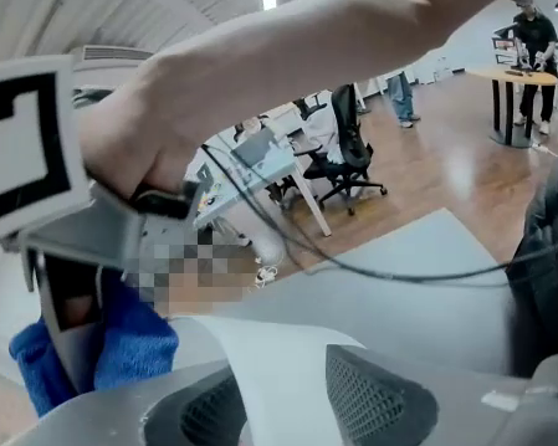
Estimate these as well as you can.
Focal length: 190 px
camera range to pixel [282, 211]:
92in
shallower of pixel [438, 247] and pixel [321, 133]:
Pixel [438, 247]
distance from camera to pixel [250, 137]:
56in
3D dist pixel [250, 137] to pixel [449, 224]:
54in
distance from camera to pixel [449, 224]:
16in
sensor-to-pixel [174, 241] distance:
5in
